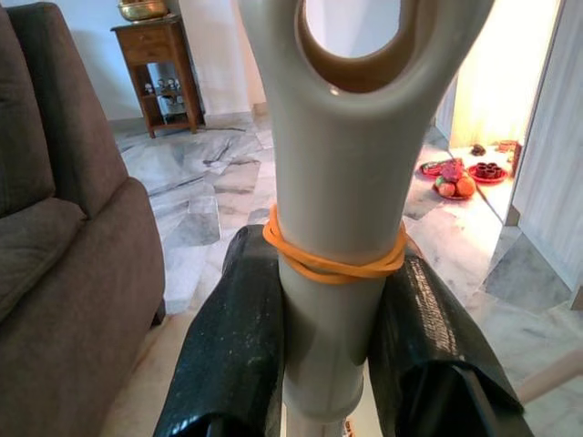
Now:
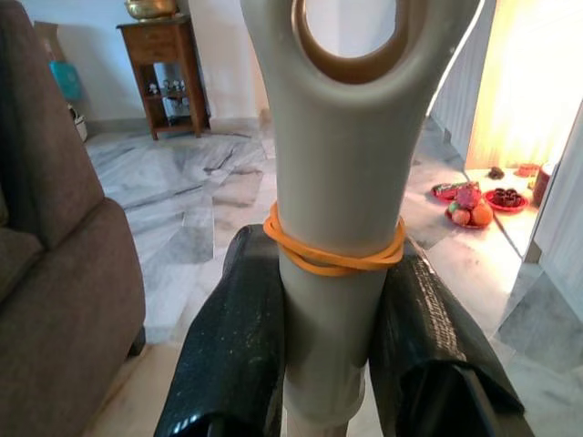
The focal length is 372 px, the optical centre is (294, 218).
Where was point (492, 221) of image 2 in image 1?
[475, 192]
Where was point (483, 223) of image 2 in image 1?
[467, 194]
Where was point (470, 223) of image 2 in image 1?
[455, 194]
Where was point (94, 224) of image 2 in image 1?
[123, 198]
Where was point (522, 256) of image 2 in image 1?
[503, 220]
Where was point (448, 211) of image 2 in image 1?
[435, 185]
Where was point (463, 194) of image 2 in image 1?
[448, 169]
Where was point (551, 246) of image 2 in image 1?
[526, 208]
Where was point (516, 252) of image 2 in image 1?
[497, 217]
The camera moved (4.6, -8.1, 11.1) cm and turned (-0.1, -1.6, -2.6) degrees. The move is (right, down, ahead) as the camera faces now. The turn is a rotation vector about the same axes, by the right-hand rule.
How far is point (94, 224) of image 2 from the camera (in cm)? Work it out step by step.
Same point in image 1: (123, 198)
Lens distortion: small
Corrected for the turn = (123, 198) rotated by (0.1, 1.6, 2.6) degrees = (136, 190)
Disparity in x = 136 - 94 = 42 px
Pixels from centre = 136 - 294 = -158 px
Depth = (focal length * move right - pixels from centre * move ahead) / disparity = (372 * 4.6 - (-158) * 11.1) / 42 = (1711.2 - (-1753.8)) / 42 = 3465 / 42 = 82.5 cm
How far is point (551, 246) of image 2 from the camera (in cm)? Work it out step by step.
Same point in image 1: (526, 208)
Lens distortion: small
Corrected for the turn = (526, 208) rotated by (0.1, 1.6, 2.6) degrees = (541, 218)
Disparity in y = 218 - 246 = -28 px
Pixels from centre = 218 - 218 = 0 px
Depth = (focal length * move down - pixels from centre * move ahead) / disparity = (372 * (-8.1) - 0 * 11.1) / (-28) = (-3013.2 - 0) / (-28) = -3013.2 / (-28) = 107.6 cm
